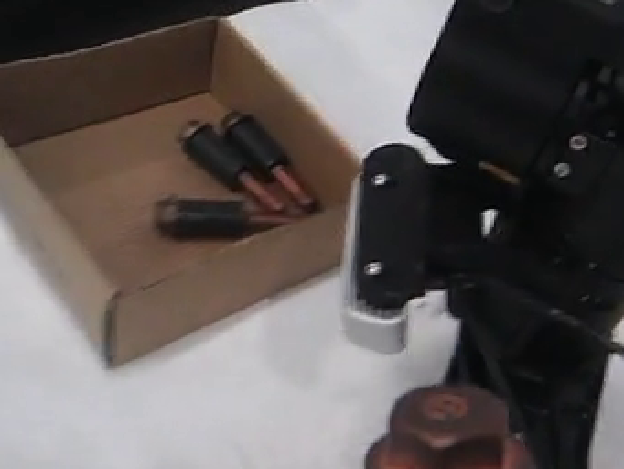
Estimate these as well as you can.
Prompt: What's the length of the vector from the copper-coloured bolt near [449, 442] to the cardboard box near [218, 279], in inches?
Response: about 13.4 inches

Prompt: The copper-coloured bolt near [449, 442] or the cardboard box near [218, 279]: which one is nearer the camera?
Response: the copper-coloured bolt

